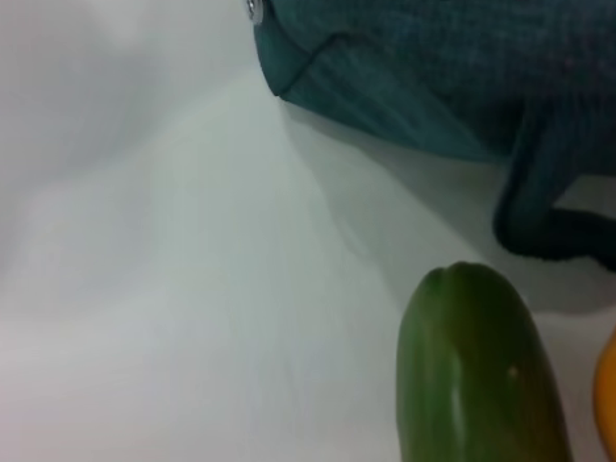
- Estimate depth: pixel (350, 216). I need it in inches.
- 10.1 inches
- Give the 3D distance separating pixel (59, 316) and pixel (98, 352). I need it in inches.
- 0.7 inches
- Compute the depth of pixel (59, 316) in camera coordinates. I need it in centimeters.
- 24.5 centimeters
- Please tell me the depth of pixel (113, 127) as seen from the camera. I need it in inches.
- 10.9 inches
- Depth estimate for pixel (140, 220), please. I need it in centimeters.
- 25.9 centimeters
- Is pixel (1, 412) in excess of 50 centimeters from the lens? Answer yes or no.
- no
